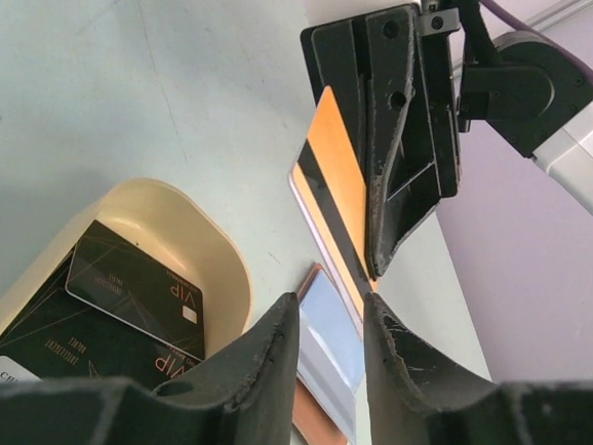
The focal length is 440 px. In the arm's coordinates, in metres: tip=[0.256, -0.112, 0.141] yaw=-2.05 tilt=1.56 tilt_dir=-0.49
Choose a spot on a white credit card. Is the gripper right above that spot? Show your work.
White credit card: at (4, 369)
Spot straight below the gripper: (100, 388)
Error right in the picture ≈ -0.050 m
Error up in the picture ≈ -0.015 m (measured parallel to the ground, though from here the point appears above the landing spot)
Picture right, in the arm's axes = (cos(yaw), sin(yaw)) = (cos(-2.05), sin(-2.05)) = (-0.461, -0.887)
Picture up, in the arm's axes = (-sin(yaw), cos(yaw)) = (0.887, -0.461)
Move = error right * picture right + error up * picture up = -0.050 * (-0.461, -0.887) + (-0.015) * (0.887, -0.461) = (0.010, 0.051) m
Goal = tip + move = (0.256, -0.112) + (0.010, 0.051) = (0.266, -0.061) m
Distance to move = sqrt(0.010^2 + 0.051^2) = 0.052 m
Lined up (within 0.02 m)? 0.052 >= 0.02, so no
